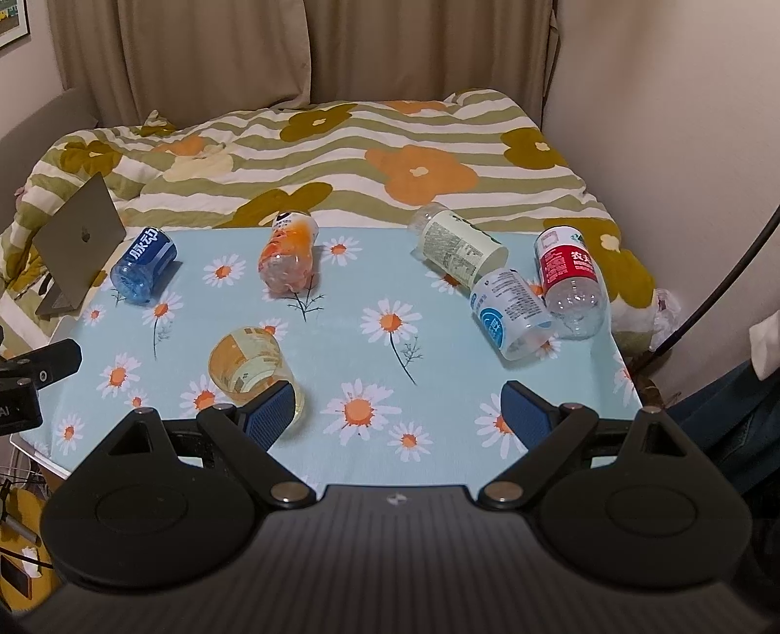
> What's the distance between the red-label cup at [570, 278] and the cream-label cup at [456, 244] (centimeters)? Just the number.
12.7
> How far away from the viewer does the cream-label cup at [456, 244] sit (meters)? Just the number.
0.379
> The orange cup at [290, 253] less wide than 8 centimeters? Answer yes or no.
yes
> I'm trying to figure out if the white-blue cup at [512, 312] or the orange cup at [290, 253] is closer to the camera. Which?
white-blue cup
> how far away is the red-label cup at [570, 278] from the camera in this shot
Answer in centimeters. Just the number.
34.6
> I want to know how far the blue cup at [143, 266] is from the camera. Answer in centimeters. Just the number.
37.3
